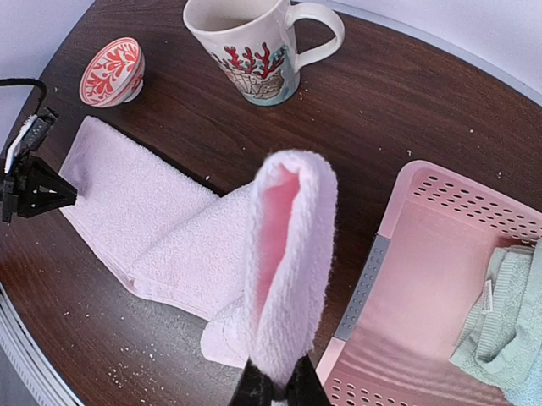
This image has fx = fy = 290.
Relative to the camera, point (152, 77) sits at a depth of 37.8 cm.
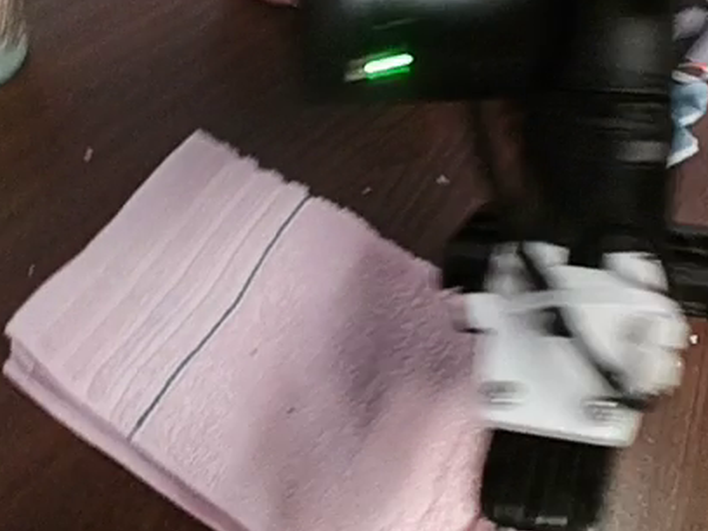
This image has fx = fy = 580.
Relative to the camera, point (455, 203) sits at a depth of 33.3 cm.
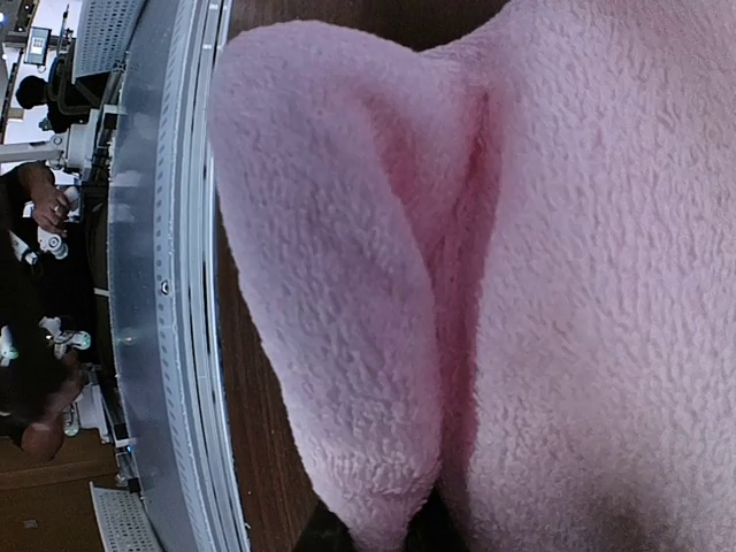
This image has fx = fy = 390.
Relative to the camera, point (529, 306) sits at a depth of 6.1 cm.
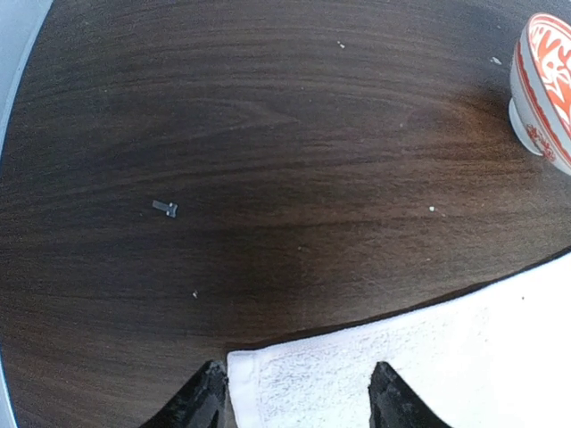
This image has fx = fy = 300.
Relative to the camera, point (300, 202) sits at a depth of 14.6 cm.
